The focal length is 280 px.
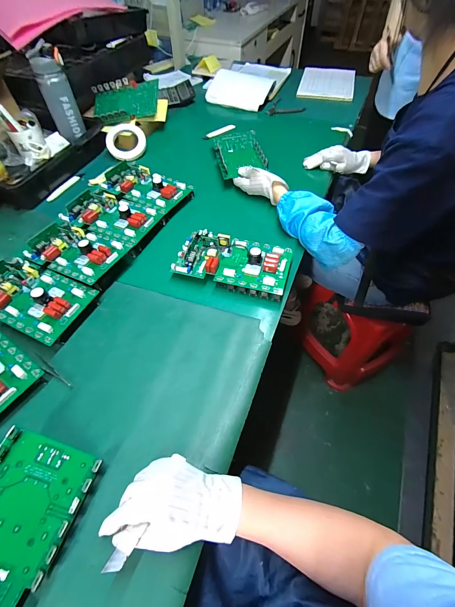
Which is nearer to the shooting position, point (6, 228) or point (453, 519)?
point (6, 228)

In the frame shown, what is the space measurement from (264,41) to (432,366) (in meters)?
1.748

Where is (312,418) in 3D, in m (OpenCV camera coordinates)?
(0.324, 0.440, 1.082)

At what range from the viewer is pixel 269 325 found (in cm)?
51.6

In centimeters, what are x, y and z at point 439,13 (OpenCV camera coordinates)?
(29.6, -40.5, 39.4)

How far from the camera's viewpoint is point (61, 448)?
1.257ft

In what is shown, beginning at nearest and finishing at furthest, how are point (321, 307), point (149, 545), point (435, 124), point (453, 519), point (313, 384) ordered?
point (149, 545) → point (435, 124) → point (453, 519) → point (313, 384) → point (321, 307)

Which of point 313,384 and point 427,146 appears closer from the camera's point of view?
point 427,146

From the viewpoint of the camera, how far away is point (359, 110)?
98.6 cm

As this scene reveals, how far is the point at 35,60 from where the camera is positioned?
0.698 meters

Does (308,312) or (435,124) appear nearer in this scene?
(435,124)

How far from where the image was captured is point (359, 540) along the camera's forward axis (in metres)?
0.326

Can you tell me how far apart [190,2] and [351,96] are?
1.015 meters

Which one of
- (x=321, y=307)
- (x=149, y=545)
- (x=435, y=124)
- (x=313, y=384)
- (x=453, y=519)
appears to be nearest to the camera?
(x=149, y=545)

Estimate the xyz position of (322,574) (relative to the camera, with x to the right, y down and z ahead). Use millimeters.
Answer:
(107, 306, 318)

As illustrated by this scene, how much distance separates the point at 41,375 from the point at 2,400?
0.184ft

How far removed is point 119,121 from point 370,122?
0.914 meters

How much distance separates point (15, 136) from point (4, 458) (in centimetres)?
84.5

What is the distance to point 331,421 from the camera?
1.072 metres

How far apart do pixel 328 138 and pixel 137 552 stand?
107.4cm

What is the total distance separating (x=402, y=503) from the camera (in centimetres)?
91.6

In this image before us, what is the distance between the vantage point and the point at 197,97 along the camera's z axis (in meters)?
1.063

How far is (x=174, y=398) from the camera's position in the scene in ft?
1.458
